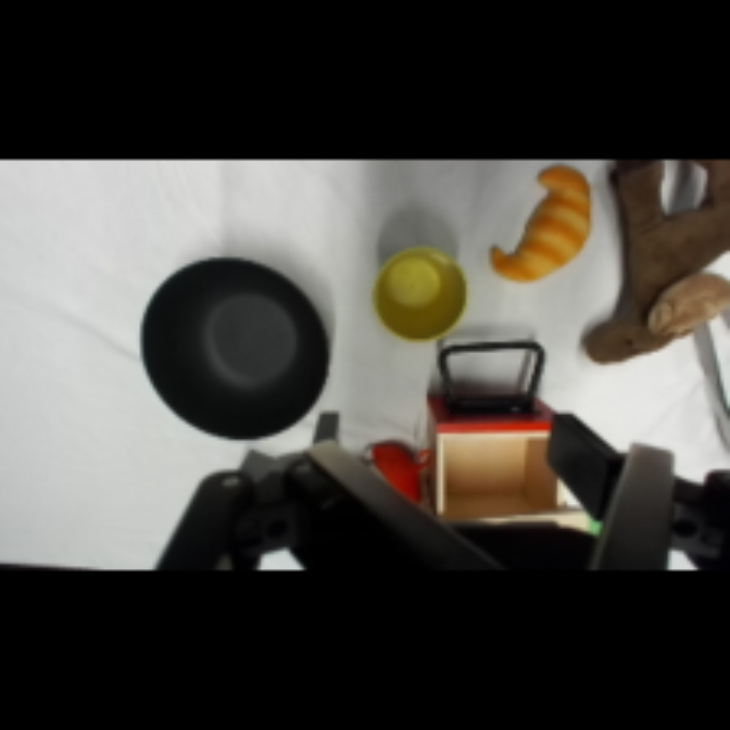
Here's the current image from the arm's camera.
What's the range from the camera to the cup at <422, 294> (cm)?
40.8 centimetres
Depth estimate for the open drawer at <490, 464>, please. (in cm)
46.3 centimetres
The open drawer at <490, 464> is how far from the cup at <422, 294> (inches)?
8.5 inches
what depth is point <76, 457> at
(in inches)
19.0 inches
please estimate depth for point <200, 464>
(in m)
0.481 metres
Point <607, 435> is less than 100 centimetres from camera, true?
yes
